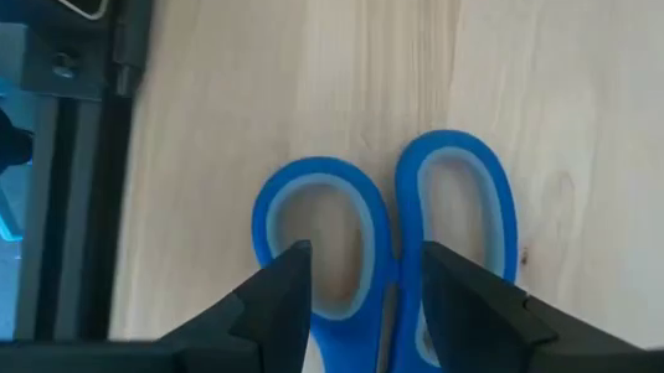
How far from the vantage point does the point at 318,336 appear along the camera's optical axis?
0.369 feet

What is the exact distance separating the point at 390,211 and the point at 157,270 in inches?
2.90

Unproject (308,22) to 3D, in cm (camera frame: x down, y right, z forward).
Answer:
(-5.0, -0.7, 12.3)

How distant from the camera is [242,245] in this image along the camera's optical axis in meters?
0.123

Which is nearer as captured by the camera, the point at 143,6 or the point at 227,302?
the point at 227,302

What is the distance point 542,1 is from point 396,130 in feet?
0.193

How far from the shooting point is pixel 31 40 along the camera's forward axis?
0.370ft

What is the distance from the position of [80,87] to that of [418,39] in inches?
3.96

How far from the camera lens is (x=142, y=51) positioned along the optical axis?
122 millimetres

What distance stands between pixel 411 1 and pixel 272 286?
0.312 ft

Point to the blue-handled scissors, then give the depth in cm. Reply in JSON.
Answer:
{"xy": [386, 263], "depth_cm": 11.3}

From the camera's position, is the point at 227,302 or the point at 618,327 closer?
the point at 227,302

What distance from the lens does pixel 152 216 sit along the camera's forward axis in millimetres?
123

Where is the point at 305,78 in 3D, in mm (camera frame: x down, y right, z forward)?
(-33, -8, 123)

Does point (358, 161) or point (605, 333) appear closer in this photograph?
point (605, 333)

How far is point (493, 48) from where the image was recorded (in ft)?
0.401

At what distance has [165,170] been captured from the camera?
0.123m

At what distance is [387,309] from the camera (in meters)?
0.119
